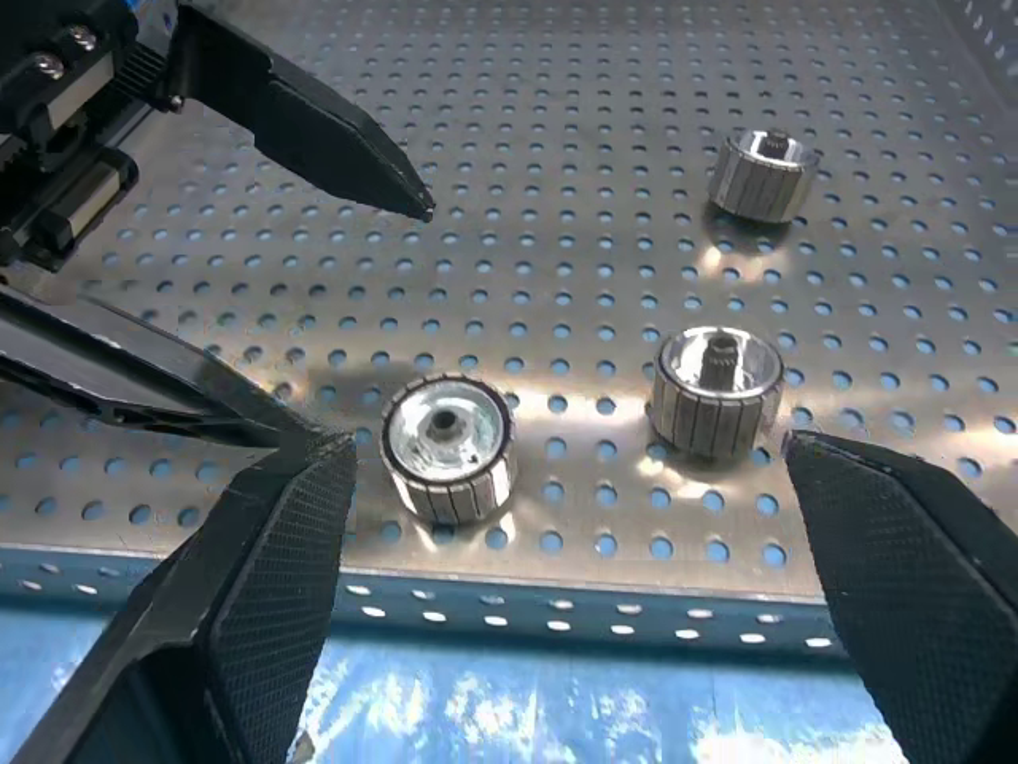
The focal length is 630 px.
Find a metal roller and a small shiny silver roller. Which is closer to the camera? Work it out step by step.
Metal roller: pixel (447, 425), depth ~ 17.0 cm
Small shiny silver roller: pixel (765, 171), depth ~ 22.7 cm
Comparison: 17.0 < 22.7
Closer: metal roller
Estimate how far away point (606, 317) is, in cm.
22.8
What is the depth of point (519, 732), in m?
0.154
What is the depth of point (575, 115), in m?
0.306
